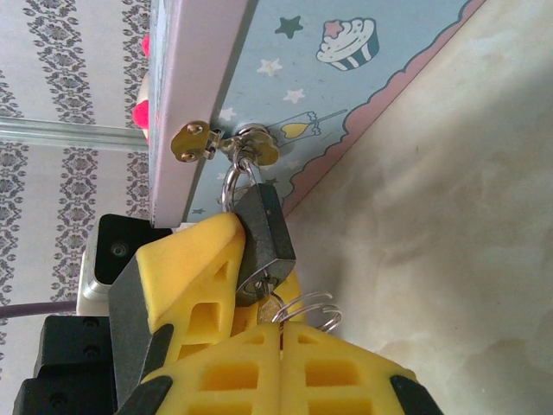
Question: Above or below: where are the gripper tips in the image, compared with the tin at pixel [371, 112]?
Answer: below

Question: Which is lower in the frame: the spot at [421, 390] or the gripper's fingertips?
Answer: the spot at [421, 390]

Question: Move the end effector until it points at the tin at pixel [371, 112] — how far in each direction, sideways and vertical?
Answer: 1.3 inches to the right, 2.0 inches up

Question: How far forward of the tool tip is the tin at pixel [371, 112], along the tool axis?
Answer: 2.2 inches

